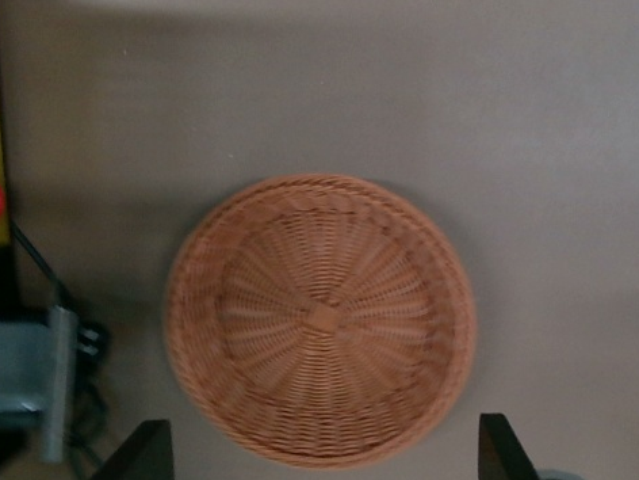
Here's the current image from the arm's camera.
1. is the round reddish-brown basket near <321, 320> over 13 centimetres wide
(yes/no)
Yes.
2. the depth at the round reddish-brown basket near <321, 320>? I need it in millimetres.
Approximately 537 millimetres.
